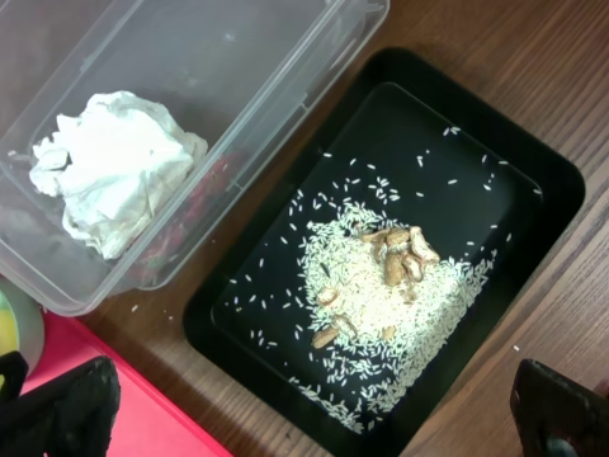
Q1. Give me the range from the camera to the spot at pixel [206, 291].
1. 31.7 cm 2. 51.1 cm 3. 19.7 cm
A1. 1

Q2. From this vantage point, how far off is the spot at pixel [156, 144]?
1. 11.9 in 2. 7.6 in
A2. 1

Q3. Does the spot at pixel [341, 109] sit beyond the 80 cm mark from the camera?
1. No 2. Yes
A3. 1

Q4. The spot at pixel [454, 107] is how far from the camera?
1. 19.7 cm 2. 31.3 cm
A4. 2

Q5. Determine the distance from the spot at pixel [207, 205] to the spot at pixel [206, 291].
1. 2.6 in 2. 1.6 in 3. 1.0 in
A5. 1

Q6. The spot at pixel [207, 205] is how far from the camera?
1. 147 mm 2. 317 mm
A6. 2

